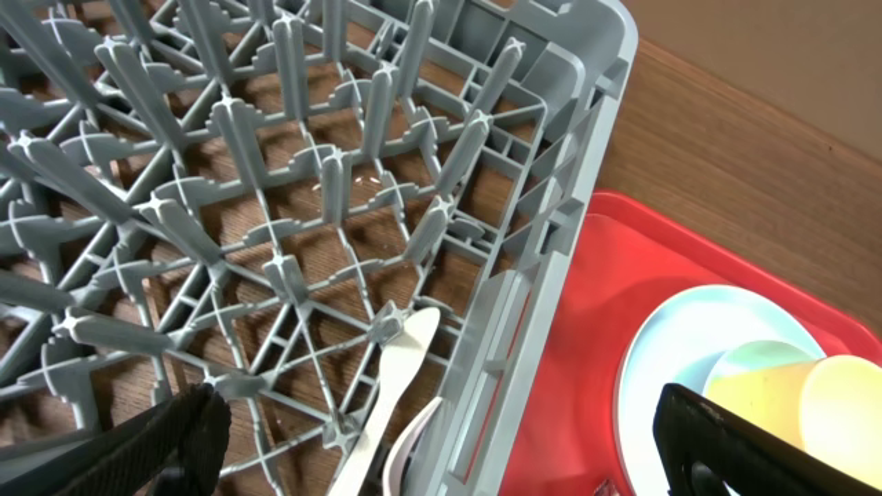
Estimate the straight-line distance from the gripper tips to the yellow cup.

22.8 centimeters

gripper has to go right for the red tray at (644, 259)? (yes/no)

yes

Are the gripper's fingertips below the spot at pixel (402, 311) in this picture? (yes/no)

yes

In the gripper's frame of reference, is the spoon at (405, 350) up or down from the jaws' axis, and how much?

down by 8.0 centimeters

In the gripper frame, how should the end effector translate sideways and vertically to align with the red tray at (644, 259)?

right by 15.0 centimeters, then down by 8.2 centimeters

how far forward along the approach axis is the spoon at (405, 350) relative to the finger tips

11.8 centimeters

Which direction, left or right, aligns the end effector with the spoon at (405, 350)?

left

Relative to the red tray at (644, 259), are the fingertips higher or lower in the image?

lower

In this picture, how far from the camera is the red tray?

33.2 centimeters

